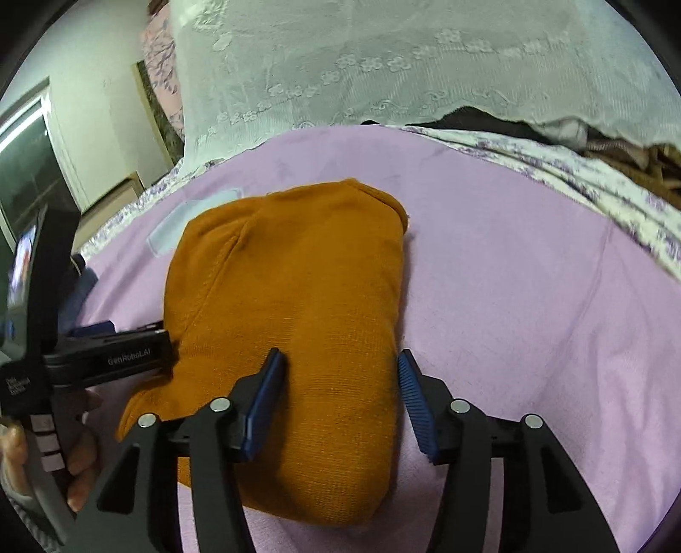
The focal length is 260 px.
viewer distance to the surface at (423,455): 9.4 cm.
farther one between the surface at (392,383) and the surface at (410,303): The surface at (410,303).
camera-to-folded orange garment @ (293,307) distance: 12.6 cm.
